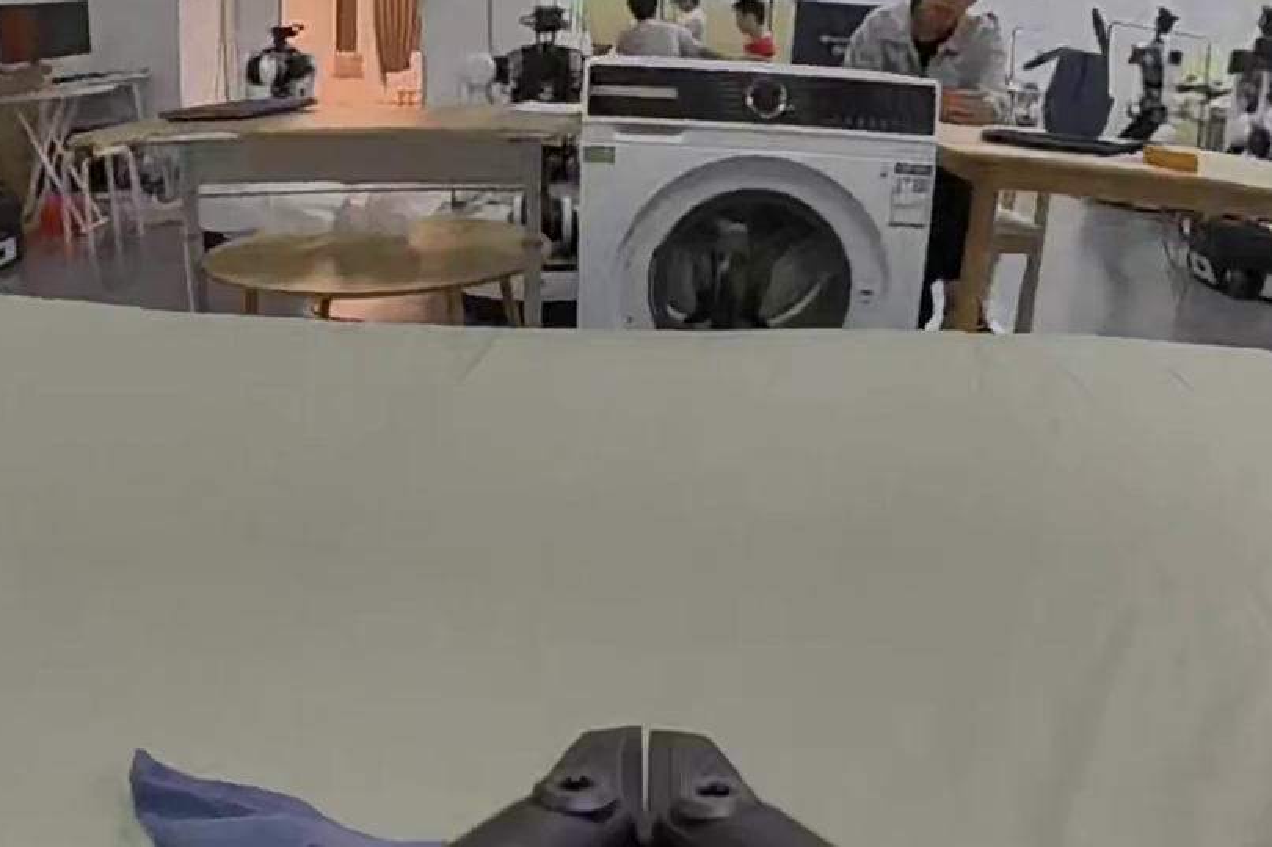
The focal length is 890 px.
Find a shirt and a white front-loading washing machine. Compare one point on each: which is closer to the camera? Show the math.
Shirt: pixel (971, 58), depth ~ 228.8 cm
White front-loading washing machine: pixel (741, 192), depth ~ 142.6 cm
Comparison: 142.6 < 228.8
Answer: white front-loading washing machine
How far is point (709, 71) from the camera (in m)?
1.37
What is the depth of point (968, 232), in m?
1.51
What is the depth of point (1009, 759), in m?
0.37
